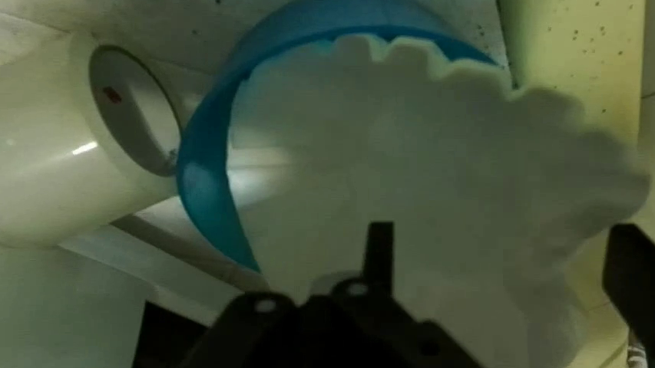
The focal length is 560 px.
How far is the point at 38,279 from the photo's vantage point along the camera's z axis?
19.0 centimetres

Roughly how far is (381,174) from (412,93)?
0.089 ft

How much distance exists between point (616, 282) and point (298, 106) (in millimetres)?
104

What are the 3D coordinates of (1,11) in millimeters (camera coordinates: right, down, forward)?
(-99, -53, 189)

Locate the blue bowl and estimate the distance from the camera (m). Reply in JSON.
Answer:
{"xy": [206, 186], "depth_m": 0.189}

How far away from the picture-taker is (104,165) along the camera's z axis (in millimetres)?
172

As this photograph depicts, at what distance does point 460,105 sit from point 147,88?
10.4cm

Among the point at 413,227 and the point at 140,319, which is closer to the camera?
the point at 413,227

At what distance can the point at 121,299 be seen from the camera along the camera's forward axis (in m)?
0.211

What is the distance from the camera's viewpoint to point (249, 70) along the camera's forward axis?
168 millimetres

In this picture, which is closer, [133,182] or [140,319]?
[133,182]

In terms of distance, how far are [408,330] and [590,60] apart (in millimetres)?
159

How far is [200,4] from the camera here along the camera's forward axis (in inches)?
7.52

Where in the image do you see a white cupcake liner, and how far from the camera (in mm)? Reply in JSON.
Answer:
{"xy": [431, 162], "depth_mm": 172}

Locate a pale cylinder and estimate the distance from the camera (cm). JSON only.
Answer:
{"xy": [40, 148], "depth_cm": 17.1}

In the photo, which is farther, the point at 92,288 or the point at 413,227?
the point at 92,288

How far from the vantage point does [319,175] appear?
0.576ft

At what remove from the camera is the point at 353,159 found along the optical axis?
17.4 centimetres

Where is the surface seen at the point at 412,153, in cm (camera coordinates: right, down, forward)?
(2.6, -0.9, 17.2)

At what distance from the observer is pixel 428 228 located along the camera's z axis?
0.174 metres
